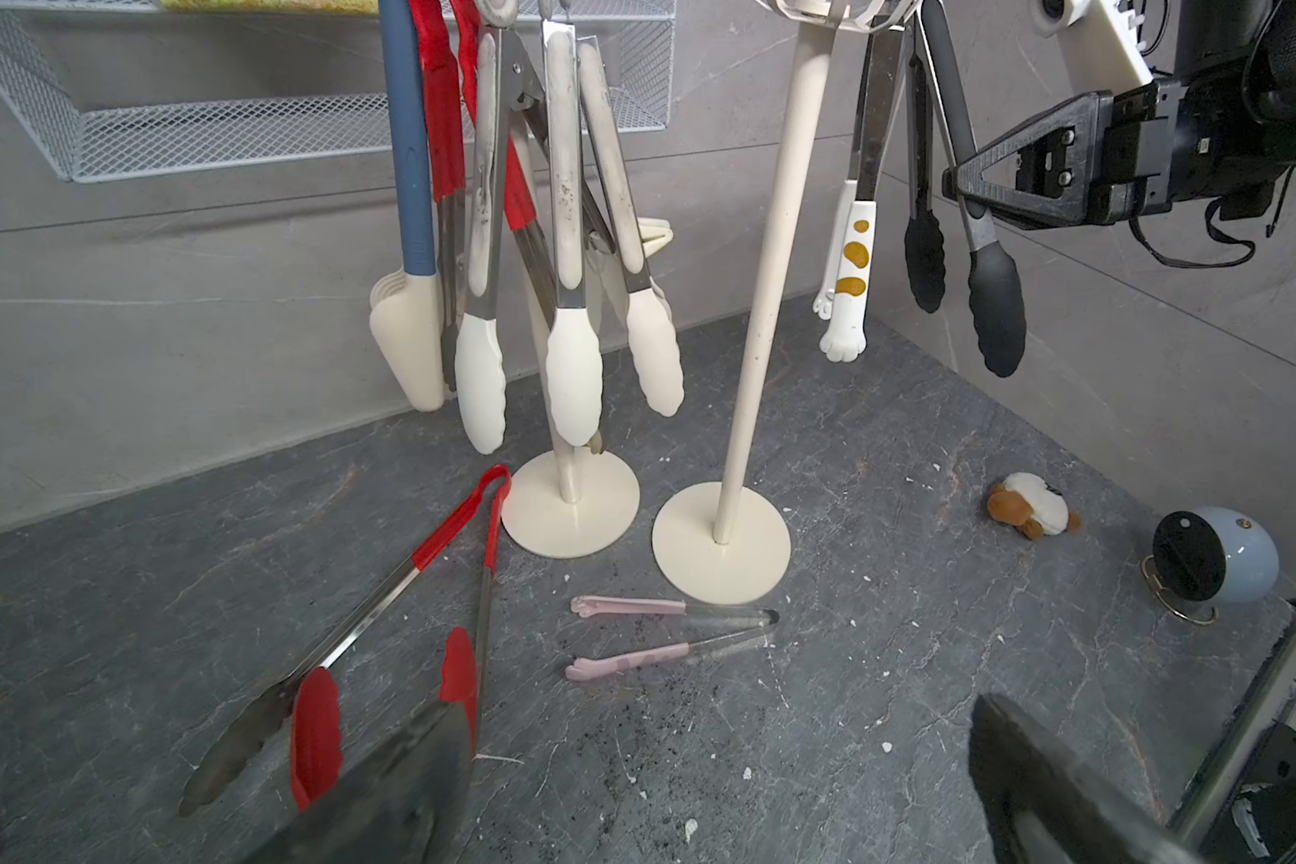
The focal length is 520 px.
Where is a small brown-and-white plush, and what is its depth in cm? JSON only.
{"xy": [1023, 505], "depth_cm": 55.7}
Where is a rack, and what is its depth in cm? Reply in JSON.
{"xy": [126, 142], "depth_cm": 35.3}
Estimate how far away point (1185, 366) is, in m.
0.59
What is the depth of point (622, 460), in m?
0.59
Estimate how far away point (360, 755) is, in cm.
36.9
